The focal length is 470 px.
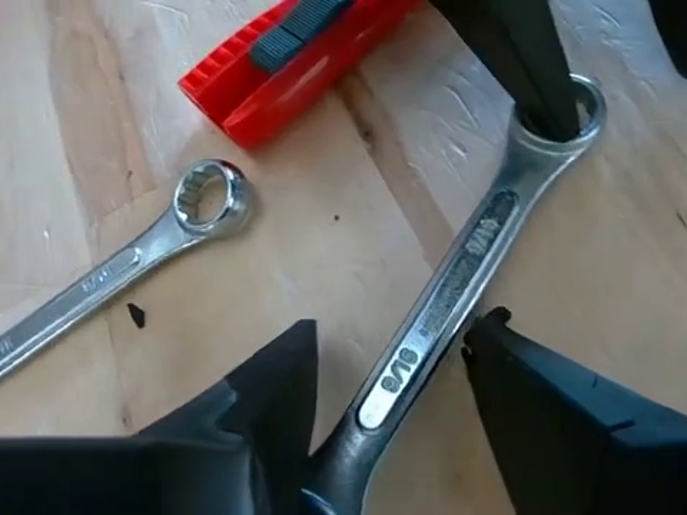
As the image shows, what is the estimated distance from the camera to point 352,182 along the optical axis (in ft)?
0.421

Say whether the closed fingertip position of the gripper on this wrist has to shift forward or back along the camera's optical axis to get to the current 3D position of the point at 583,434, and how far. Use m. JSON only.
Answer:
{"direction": "back", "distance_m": 0.048}

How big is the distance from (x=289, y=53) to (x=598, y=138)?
86 millimetres

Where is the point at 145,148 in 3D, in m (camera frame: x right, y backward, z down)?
(-0.064, -0.150, -0.035)

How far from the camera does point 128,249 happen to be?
5.39 inches

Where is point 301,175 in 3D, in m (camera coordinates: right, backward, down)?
(-0.012, -0.133, -0.023)

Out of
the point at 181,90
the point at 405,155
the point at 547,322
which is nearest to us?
the point at 547,322

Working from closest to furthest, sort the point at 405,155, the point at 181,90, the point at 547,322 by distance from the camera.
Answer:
the point at 547,322
the point at 405,155
the point at 181,90

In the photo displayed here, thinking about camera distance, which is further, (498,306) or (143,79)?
(143,79)

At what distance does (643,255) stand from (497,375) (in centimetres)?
5.0

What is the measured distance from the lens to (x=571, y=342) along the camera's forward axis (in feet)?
0.341

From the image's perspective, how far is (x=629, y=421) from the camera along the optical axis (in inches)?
2.33

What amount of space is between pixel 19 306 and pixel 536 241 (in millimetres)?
151

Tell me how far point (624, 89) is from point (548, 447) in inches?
3.80

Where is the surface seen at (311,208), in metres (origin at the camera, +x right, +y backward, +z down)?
(-0.009, -0.129, -0.014)

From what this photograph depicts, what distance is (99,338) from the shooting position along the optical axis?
0.439ft

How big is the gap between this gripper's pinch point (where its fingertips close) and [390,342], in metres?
0.005

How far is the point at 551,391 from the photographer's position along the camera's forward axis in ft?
0.226

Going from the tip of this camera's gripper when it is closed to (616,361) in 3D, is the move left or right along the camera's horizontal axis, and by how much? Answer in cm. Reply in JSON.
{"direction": "right", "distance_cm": 4.7}

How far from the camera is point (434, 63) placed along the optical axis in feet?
0.436

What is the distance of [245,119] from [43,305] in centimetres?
8.2

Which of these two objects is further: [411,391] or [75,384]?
[75,384]

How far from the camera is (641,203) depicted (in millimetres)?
109

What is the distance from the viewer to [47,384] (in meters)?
0.133

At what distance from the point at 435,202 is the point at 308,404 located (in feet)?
0.201

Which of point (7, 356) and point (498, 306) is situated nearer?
point (498, 306)

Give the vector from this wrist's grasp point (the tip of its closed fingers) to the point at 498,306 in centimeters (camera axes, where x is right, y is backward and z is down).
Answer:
(2.4, -0.1, -0.7)
